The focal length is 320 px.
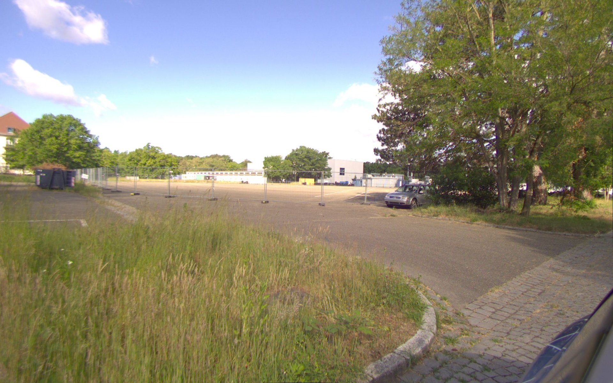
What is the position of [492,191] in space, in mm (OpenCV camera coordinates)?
(9674, 162, 16119)

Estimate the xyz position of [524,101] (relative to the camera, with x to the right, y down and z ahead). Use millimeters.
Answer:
(7710, -2873, 10985)

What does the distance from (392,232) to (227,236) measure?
17.2 feet

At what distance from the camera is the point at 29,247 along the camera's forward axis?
12.3 ft

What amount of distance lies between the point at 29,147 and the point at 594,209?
265 feet

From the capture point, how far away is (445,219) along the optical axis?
13712 millimetres

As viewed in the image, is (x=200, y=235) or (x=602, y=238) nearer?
(x=200, y=235)

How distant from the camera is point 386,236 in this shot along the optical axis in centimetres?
872

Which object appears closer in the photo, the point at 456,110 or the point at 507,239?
the point at 507,239

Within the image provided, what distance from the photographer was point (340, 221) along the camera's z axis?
11.6m

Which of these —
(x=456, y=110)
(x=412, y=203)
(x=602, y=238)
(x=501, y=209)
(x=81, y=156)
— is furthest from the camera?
(x=81, y=156)

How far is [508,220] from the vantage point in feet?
40.2

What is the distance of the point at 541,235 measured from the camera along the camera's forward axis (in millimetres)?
9950

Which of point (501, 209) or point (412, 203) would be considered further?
point (412, 203)

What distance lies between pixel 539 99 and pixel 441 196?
708 cm

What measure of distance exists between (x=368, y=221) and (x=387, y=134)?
51.0 feet

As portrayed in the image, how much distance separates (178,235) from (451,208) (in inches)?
506

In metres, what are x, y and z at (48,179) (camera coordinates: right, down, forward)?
(-19.83, -0.63, 24.71)

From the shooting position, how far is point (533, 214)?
14.9m

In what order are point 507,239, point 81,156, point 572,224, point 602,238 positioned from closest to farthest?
point 507,239, point 602,238, point 572,224, point 81,156

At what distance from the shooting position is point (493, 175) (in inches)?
569

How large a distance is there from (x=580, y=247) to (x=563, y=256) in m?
1.90

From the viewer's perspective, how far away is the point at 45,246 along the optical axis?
4.08m
